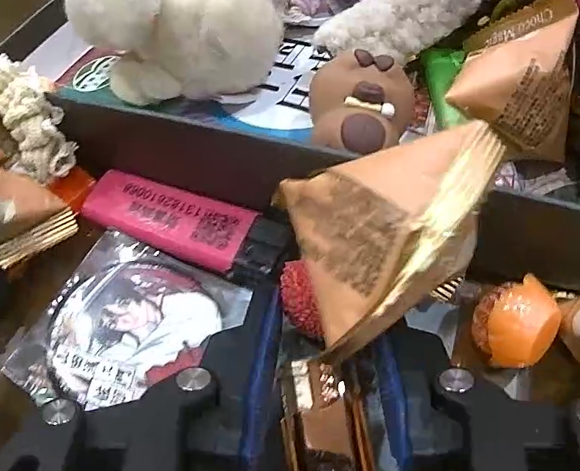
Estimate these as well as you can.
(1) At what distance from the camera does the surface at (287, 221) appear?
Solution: about 14.2cm
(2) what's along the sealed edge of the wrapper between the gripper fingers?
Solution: a shiny gold ridged strip
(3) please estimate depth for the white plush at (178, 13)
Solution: about 13.3cm
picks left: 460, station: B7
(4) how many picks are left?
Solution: There are 460 picks left.
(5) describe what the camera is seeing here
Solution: A gripper is at a tan wrapped packet, with a pink stick-shaped item, a clear packet and an orange object around it and a dark box of plush toys behind.
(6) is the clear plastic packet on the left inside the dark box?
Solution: No, it's lying outside the box, in front of it.
